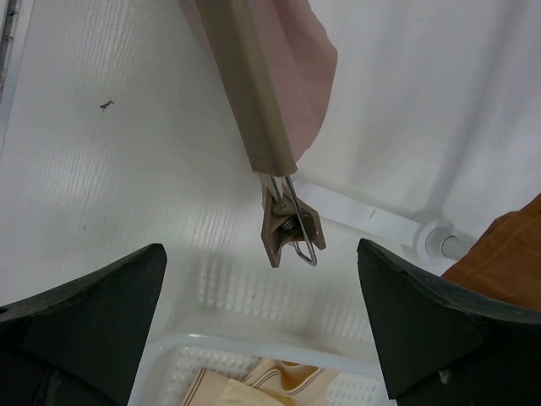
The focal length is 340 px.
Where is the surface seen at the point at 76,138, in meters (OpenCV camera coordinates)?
(-0.176, -0.060, 0.297)

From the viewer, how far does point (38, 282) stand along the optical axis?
12.34 inches

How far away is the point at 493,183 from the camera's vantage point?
40.5 cm

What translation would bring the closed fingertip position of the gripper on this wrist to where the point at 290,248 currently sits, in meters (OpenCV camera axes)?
(0.025, 0.027, 0.213)

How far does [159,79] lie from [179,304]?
22.2cm

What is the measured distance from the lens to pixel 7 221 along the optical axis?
0.977 feet

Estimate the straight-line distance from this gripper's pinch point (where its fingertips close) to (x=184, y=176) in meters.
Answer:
0.198

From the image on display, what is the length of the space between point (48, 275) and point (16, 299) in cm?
3.6

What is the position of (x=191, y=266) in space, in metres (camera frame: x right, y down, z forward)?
(-0.083, 0.063, 0.342)

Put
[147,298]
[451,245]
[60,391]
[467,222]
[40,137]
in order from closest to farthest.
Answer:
[60,391] < [147,298] < [40,137] < [451,245] < [467,222]

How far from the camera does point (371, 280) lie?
127 millimetres

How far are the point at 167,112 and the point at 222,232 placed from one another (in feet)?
0.416

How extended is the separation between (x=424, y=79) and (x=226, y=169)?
0.235 m

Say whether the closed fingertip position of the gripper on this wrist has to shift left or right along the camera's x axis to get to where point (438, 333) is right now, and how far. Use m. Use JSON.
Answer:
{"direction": "right", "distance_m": 0.044}

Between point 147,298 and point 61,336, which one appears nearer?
point 61,336

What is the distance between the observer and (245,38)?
0.118 m

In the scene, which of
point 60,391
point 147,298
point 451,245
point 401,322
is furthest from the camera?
point 451,245

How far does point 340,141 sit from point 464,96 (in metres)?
0.158

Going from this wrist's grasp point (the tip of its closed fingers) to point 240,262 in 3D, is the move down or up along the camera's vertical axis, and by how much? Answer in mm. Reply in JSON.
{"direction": "down", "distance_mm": 41}

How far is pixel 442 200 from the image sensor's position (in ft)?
1.292

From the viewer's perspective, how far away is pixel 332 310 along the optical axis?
38.8 cm

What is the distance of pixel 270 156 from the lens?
144 millimetres

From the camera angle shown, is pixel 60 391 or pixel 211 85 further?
pixel 211 85

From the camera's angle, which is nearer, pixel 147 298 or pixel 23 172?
pixel 147 298

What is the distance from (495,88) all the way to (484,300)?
39.8 cm

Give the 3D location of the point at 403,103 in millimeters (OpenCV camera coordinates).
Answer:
(142, -110, 360)

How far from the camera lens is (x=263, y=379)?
0.365 meters
